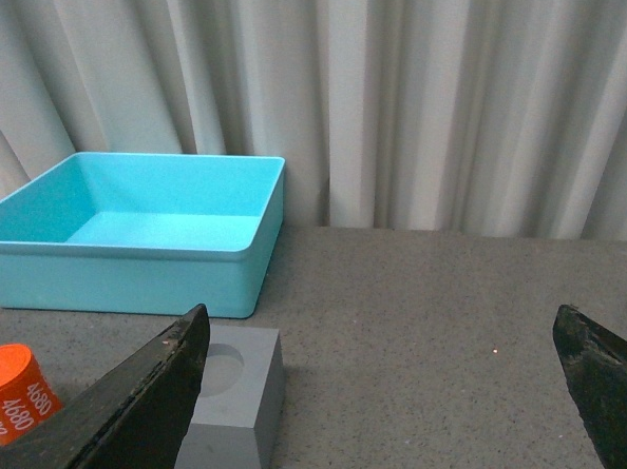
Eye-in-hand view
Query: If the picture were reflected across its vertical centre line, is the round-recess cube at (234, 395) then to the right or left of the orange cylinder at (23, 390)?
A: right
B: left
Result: B
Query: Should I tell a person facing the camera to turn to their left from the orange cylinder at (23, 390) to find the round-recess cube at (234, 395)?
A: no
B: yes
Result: B
